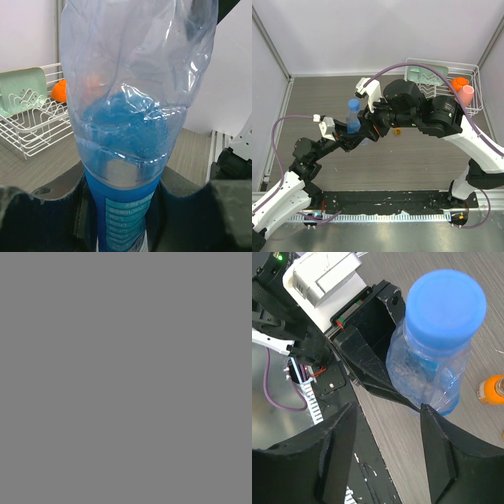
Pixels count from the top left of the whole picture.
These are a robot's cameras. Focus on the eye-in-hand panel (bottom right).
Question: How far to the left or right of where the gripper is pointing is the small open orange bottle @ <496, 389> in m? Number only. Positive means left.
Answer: -0.211

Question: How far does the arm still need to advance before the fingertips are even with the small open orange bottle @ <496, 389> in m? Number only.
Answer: 0.181

